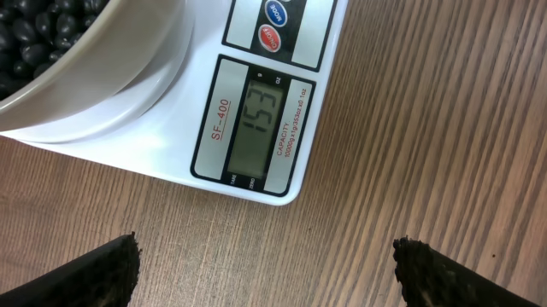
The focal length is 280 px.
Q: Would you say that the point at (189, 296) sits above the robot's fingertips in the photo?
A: No.
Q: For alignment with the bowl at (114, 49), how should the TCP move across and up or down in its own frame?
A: Shift 0.045 m left and 0.064 m up.
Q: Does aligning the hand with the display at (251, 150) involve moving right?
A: No
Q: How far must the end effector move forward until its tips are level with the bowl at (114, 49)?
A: 0.014 m more.
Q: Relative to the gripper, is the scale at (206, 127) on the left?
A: Yes
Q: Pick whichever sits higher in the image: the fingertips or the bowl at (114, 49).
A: In the image, the bowl at (114, 49) appears higher than the fingertips.
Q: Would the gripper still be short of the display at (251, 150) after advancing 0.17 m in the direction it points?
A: No
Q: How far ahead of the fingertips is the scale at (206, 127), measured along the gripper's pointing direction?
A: 0.071 m.
